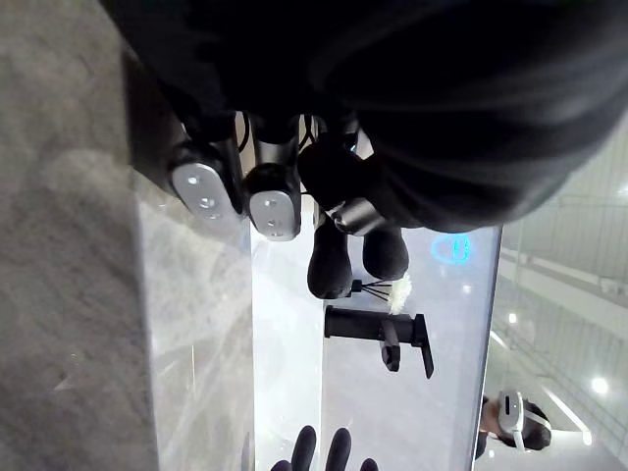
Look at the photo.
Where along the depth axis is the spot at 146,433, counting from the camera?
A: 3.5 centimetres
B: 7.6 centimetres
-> B
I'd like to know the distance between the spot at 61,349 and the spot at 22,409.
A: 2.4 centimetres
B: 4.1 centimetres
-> A
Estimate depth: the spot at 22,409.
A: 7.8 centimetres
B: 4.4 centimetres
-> A
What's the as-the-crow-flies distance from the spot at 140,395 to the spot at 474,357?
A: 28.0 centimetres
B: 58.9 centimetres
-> B
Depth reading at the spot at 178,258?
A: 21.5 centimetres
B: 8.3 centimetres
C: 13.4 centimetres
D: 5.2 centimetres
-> B
